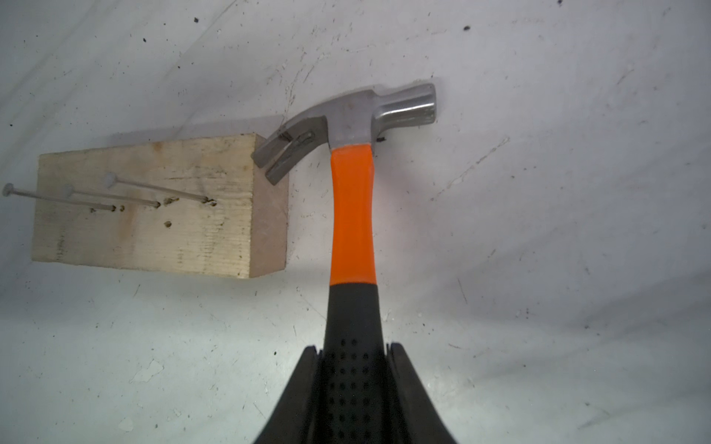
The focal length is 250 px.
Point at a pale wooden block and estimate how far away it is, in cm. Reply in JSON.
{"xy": [154, 237], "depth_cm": 16.3}
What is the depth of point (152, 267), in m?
0.162
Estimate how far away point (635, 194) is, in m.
0.128
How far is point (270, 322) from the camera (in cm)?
18.0
